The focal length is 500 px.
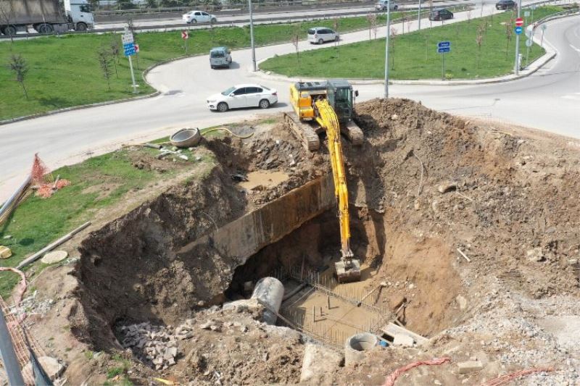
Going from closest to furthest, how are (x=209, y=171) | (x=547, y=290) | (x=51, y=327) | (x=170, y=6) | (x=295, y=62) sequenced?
(x=51, y=327)
(x=547, y=290)
(x=209, y=171)
(x=295, y=62)
(x=170, y=6)

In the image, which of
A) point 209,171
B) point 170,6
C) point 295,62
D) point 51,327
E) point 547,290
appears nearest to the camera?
point 51,327

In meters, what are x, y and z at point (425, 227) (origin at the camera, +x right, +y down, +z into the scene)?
(4.87, 1.23, 18.06)

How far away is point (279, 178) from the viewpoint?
19766 mm

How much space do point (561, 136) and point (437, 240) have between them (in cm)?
855

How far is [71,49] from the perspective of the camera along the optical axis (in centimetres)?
4231

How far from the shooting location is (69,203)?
16.4 meters

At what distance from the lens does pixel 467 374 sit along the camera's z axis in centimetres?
1026

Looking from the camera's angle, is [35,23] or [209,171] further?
[35,23]

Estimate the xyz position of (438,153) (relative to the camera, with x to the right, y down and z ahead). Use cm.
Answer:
(589, -155, 1981)

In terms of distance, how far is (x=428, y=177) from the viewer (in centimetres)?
1938

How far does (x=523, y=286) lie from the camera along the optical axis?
46.1 ft

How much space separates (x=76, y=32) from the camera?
49375 millimetres

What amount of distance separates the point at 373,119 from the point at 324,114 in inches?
137

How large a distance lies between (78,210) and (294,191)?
756 cm

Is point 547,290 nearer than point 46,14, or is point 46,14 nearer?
point 547,290

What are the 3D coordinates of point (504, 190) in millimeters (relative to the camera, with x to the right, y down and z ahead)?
(7426, -75, 17375)

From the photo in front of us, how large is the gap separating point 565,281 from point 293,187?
31.1ft

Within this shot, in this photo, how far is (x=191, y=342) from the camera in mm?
13148

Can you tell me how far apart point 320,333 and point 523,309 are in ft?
20.9

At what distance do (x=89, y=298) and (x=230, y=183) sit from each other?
23.4ft

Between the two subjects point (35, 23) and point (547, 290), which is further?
point (35, 23)

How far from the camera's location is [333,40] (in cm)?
5103
